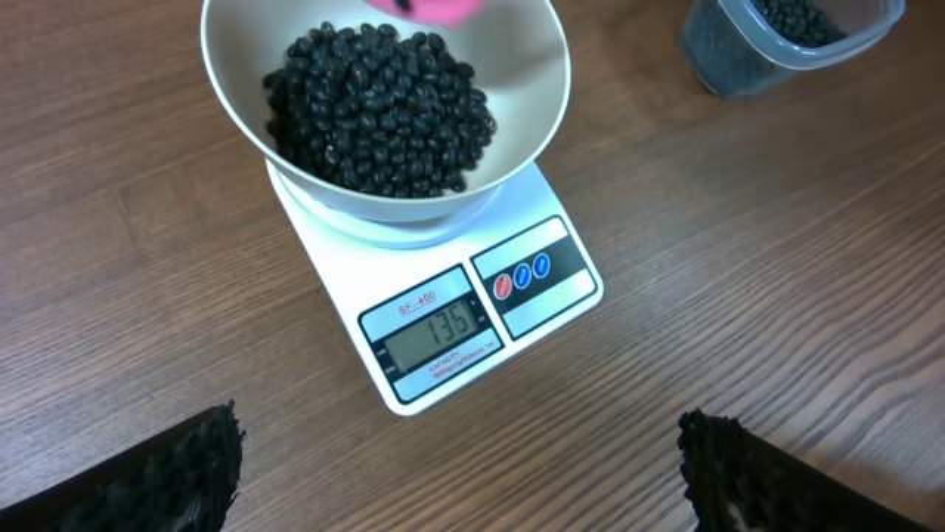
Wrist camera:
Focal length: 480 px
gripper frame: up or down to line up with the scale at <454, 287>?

Down.

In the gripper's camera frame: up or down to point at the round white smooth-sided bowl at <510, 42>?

Up.

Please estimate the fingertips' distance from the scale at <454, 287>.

7.1 inches.

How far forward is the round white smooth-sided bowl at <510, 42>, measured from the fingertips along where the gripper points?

9.2 inches.

